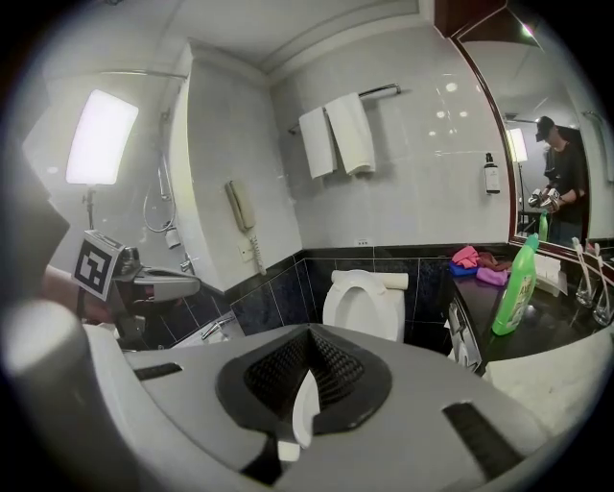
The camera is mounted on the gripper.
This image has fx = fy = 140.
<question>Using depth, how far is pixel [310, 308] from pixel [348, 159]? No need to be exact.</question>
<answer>~39 inches</answer>
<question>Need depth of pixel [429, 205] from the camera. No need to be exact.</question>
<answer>~21 inches</answer>
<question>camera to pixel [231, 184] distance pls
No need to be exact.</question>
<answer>~21 inches</answer>
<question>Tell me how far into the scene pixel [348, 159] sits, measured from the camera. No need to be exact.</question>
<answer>~22 inches</answer>
